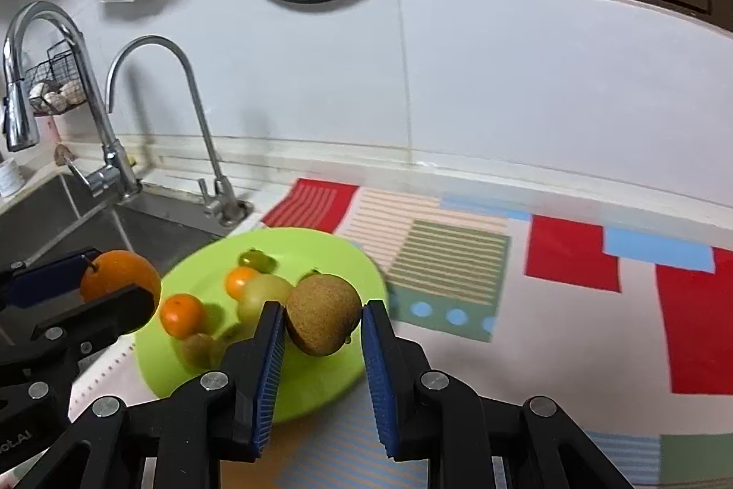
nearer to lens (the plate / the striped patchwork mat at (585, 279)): The plate.
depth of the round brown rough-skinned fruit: 0.112 meters.
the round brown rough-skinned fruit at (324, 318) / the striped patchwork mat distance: 0.297 meters.
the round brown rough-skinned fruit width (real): 0.027 meters.
